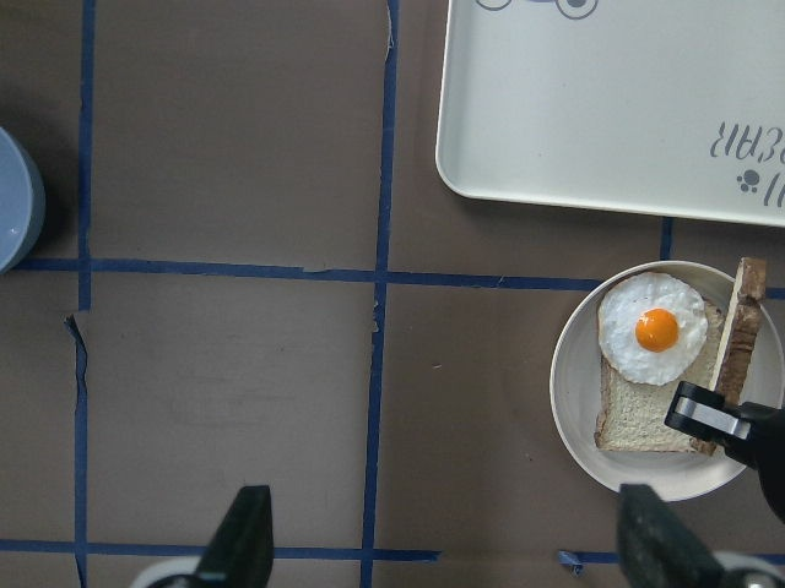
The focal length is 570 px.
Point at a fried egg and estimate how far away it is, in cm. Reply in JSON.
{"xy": [653, 315], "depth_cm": 45.0}
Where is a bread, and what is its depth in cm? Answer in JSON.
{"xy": [633, 410], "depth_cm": 46.9}
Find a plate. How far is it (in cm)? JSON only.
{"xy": [680, 477], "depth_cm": 47.8}
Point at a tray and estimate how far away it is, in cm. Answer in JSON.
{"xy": [611, 104], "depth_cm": 47.0}
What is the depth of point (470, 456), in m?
0.484
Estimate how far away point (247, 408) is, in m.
0.473
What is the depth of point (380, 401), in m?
0.477
